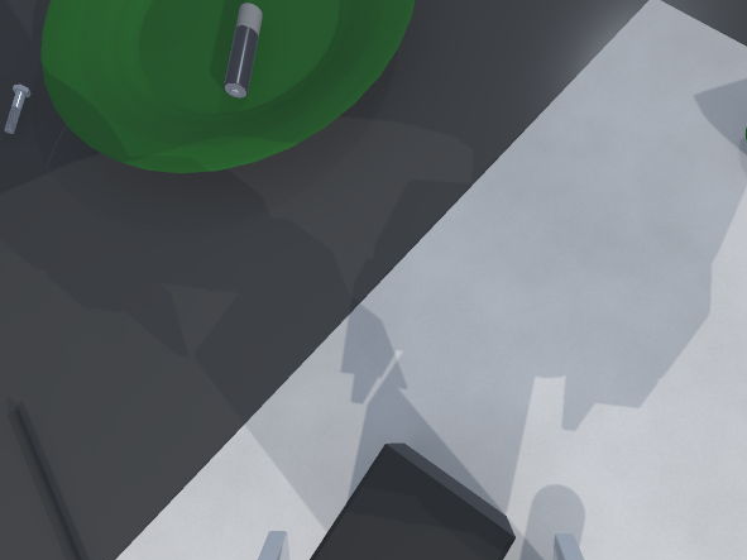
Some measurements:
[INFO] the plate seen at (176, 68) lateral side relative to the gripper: left
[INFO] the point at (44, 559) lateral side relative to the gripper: left
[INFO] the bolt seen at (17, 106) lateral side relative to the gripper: left
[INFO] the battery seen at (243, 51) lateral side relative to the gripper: left
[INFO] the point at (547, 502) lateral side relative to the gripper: right
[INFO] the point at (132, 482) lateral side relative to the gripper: left
